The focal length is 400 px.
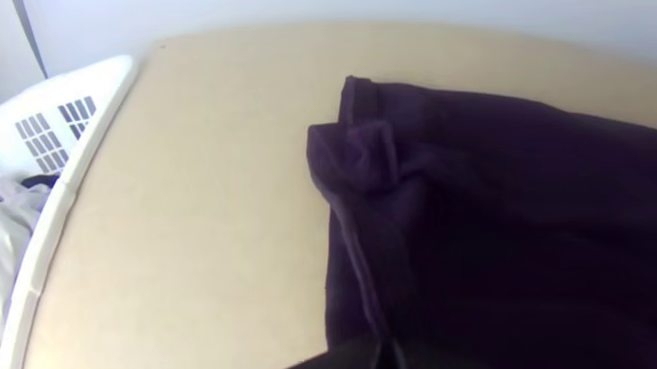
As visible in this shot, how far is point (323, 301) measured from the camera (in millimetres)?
245

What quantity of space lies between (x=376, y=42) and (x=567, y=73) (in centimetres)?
24.0

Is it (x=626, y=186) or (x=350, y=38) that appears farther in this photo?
(x=350, y=38)

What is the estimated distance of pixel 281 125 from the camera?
1.173 ft

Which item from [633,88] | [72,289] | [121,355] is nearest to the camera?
[121,355]

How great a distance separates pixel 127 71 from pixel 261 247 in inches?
12.45

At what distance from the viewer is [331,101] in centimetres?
37.5

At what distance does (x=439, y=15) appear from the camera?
1.841ft

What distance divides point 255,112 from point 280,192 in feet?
0.348

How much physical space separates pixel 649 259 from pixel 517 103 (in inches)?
7.36

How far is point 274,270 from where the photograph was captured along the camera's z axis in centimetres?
26.2

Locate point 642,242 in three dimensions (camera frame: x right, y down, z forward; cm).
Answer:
(25.2, 3.9, 24.1)

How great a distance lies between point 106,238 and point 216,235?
4.06 inches

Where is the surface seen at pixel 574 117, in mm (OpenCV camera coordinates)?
(234, -74, 327)

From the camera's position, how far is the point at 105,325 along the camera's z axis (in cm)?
24.1

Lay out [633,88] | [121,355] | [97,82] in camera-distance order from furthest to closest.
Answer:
[97,82], [633,88], [121,355]

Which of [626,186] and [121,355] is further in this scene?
[626,186]

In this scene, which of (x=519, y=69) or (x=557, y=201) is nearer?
(x=557, y=201)

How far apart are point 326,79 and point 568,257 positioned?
0.285 metres

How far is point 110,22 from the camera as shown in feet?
1.953

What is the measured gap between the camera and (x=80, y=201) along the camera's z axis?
1.049 ft

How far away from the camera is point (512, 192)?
27.4 cm

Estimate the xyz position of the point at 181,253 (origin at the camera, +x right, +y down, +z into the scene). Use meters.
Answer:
(-0.111, 0.047, 0.276)
